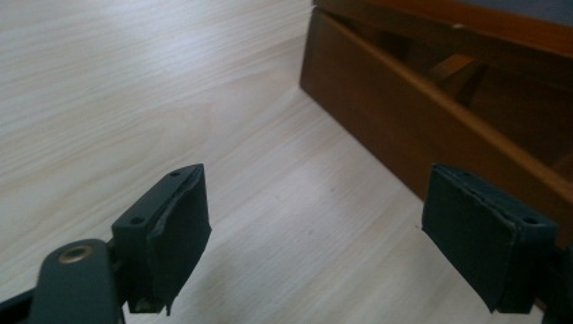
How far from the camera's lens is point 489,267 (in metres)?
0.068

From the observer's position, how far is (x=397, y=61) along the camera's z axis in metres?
0.125

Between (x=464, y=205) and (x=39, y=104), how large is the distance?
0.202 m

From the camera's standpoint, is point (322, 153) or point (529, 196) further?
point (322, 153)

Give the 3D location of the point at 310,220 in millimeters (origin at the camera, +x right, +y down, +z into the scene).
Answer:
(12, 28, 137)

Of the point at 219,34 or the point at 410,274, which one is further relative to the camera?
the point at 219,34

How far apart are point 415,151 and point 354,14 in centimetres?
6.9

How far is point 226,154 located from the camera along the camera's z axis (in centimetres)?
15.3

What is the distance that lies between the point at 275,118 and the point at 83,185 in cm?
10.1

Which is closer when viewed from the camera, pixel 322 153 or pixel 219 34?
pixel 322 153

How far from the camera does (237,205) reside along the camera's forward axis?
138mm

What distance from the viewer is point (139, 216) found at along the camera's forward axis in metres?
0.064

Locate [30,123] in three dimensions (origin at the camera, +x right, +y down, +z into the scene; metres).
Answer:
(-0.132, -0.020, 0.151)

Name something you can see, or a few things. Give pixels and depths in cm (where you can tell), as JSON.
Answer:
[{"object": "box wall", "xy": [406, 115], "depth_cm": 13.0}, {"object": "lid", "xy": [473, 20]}]

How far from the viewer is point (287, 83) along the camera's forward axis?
0.187 m

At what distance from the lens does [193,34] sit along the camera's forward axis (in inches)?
8.01

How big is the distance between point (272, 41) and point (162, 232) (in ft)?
0.581

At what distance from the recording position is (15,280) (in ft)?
0.364
